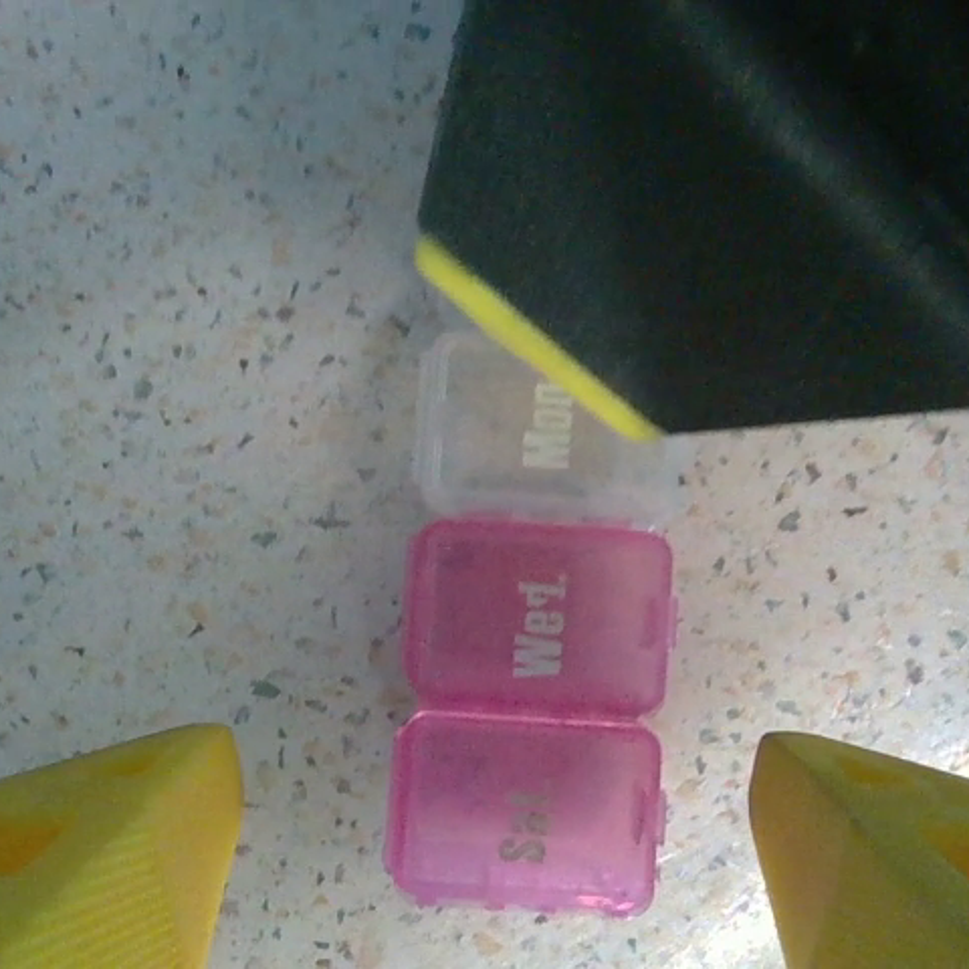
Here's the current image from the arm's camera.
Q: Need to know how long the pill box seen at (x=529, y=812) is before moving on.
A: 4.1 cm
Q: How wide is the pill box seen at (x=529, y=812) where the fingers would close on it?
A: 2.8 cm
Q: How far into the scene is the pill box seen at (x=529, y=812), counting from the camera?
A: 11.6 cm
